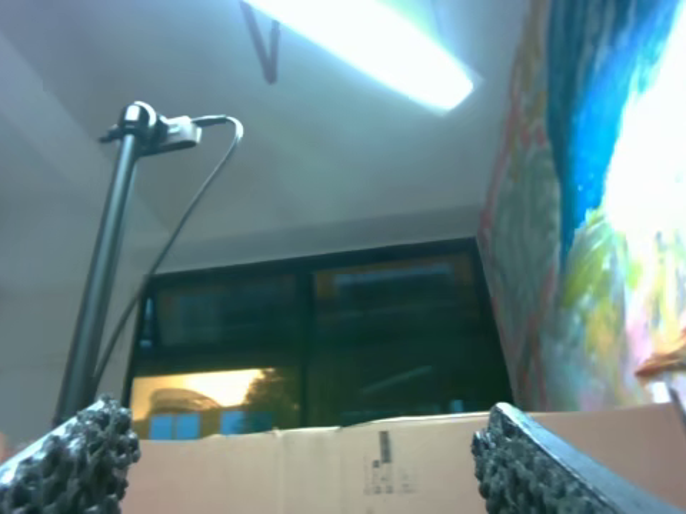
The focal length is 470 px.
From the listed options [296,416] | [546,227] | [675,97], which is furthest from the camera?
[296,416]

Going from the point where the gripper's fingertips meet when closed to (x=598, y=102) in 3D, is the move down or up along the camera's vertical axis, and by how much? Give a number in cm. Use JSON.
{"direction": "up", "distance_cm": 51.6}

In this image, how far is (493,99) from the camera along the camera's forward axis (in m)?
2.678

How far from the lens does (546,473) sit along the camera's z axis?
0.073 meters

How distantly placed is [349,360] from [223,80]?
204.2 cm

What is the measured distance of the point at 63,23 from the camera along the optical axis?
85.83 inches

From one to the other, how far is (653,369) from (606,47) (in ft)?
3.042

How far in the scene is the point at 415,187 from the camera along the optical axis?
3.254 meters

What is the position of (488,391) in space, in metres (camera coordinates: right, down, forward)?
(0.964, 0.902, 3.158)

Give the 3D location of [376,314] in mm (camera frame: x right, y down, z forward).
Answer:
(248, 435, 3516)

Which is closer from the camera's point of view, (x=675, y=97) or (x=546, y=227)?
(x=675, y=97)

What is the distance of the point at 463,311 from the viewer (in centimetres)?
345.9

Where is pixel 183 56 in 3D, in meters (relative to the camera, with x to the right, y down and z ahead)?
(-0.833, -1.050, 2.362)

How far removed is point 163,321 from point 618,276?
3226mm

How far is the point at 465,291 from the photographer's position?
3.536 meters

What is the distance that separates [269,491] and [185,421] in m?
2.498

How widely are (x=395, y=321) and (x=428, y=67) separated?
1.907 m

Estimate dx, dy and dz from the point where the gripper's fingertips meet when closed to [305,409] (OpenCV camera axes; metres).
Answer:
(-0.260, 1.024, 3.123)

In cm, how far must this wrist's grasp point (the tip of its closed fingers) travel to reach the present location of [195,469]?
116.4

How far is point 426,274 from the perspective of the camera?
364.2 centimetres

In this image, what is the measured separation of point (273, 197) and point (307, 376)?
1.304m

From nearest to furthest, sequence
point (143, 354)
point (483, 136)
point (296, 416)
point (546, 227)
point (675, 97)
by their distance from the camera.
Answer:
point (675, 97) → point (546, 227) → point (483, 136) → point (296, 416) → point (143, 354)

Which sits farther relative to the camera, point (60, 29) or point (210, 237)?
point (210, 237)

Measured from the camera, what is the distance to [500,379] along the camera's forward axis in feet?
10.455

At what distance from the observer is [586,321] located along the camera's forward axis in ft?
5.506

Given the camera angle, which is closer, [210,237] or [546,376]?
[546,376]

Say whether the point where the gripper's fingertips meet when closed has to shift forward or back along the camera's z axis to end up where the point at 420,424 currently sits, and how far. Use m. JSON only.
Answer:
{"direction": "forward", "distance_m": 0.979}
